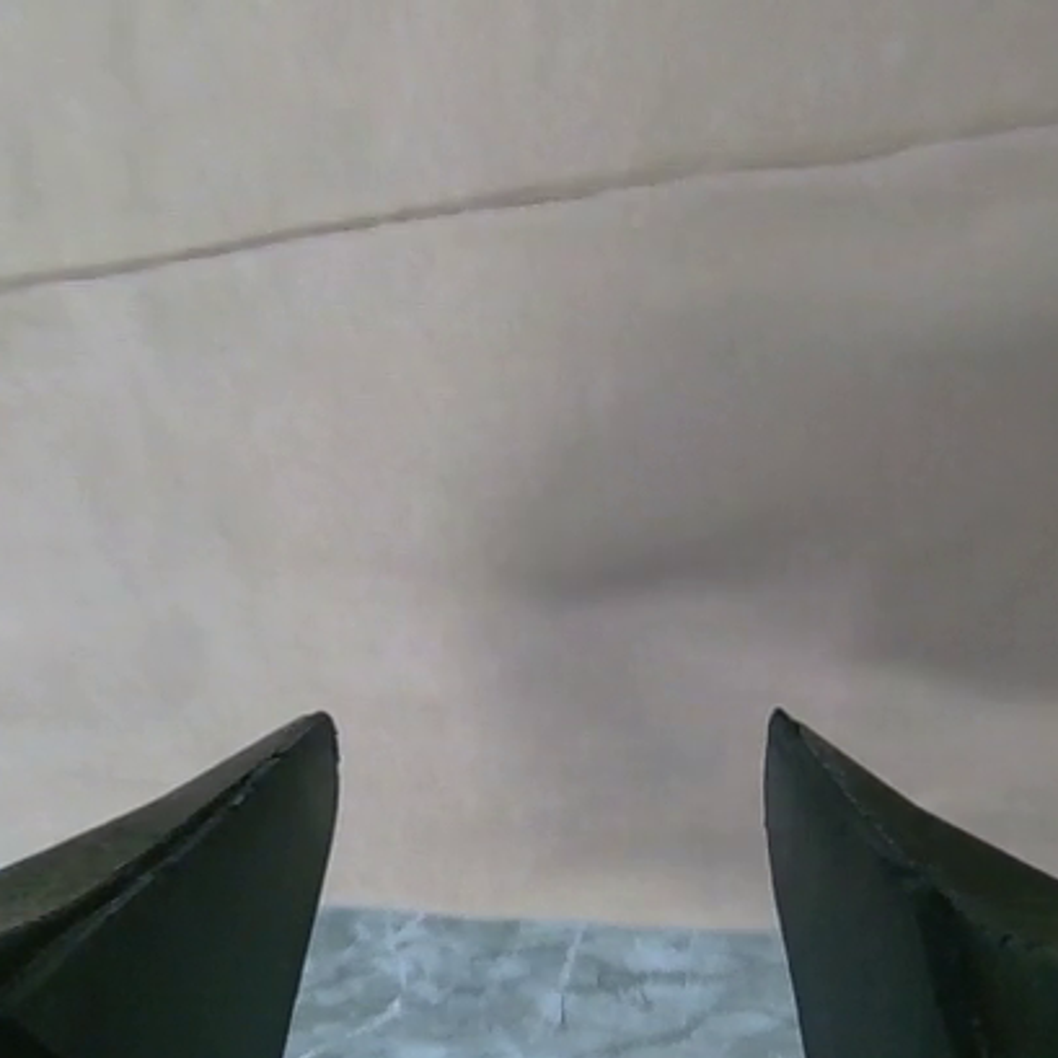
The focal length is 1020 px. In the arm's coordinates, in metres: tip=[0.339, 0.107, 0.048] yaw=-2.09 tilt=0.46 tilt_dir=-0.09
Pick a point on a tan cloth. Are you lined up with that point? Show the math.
Tan cloth: at (898, 373)
Spot straight below the gripper: (592, 638)
Gap right in the image ≈ 0.046 m
Gap up in the image ≈ 0.048 m
Image right, in the arm's axes = (cos(yaw), sin(yaw)) = (cos(-2.09), sin(-2.09)) = (-0.496, -0.868)
Image up, in the arm's axes = (-sin(yaw), cos(yaw)) = (0.868, -0.496)
Move = gap right × image right + gap up × image up = 0.046 × (-0.496, -0.868) + 0.048 × (0.868, -0.496) = (0.019, -0.064) m
Goal = tip + move = (0.339, 0.107) + (0.019, -0.064) = (0.358, 0.043) m
Length of the move = √(0.019² + (-0.064)²) = 0.067 m
Lined up (within 0.02 m)? 0.067 ≥ 0.02, so no
